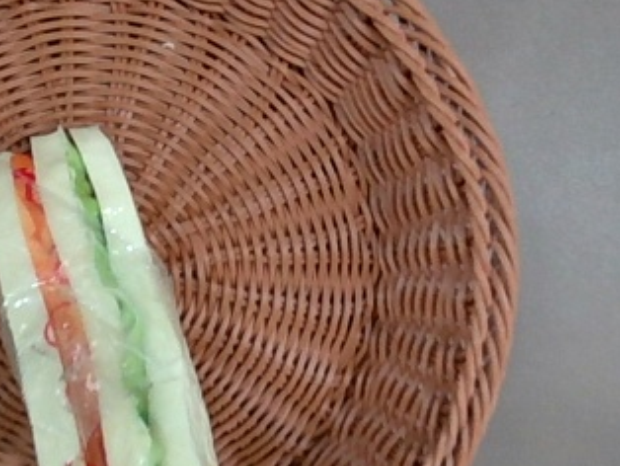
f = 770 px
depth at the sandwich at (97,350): 21.9 centimeters
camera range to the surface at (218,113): 29.1 centimeters
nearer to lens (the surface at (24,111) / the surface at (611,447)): the surface at (24,111)
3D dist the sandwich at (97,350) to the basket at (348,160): 13.2 centimeters
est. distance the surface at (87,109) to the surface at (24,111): 2.4 centimeters
